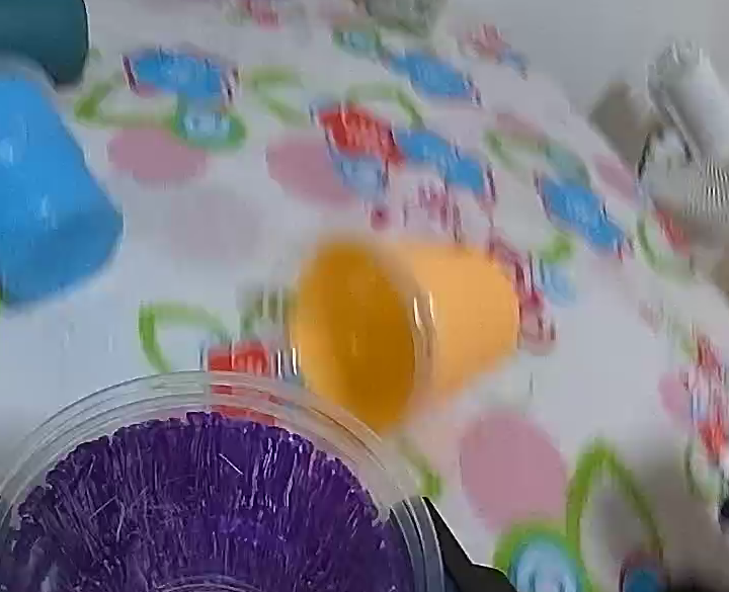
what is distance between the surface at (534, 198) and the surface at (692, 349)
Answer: 5.7 in
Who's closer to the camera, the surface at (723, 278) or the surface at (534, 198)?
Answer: the surface at (534, 198)
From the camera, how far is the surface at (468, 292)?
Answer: 8.5 in
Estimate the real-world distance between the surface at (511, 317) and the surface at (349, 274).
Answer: 2.6 in
